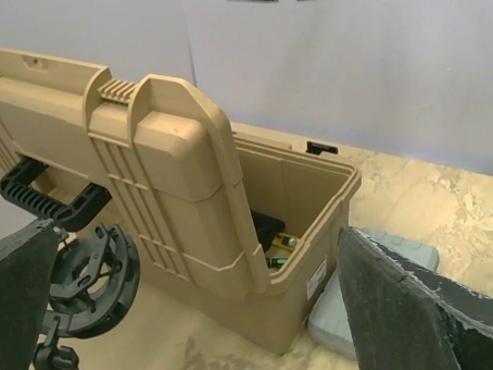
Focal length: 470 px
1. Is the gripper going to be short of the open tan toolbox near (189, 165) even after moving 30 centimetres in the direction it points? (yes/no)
no
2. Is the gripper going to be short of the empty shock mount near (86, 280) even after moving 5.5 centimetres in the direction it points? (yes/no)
yes
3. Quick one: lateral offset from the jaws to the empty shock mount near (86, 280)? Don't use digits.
nine centimetres to the left
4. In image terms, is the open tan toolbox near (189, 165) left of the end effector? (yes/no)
yes
